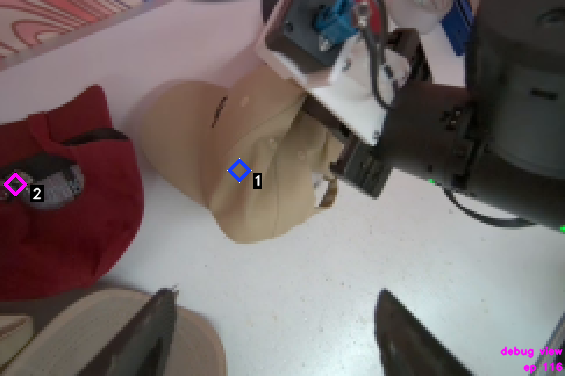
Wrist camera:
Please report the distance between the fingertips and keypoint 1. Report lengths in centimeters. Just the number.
14.2

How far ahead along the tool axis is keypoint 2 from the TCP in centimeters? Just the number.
16.8

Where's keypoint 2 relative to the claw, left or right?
left

